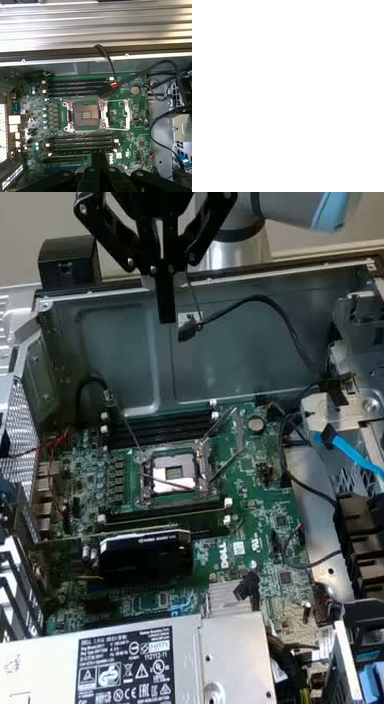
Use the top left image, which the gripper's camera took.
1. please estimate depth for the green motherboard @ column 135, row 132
~364 millimetres
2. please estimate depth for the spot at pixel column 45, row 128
~339 millimetres
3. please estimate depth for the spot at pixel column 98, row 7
~392 millimetres
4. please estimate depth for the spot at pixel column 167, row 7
~403 millimetres
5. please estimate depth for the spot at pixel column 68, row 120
~347 millimetres
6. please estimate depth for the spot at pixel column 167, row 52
~220 millimetres
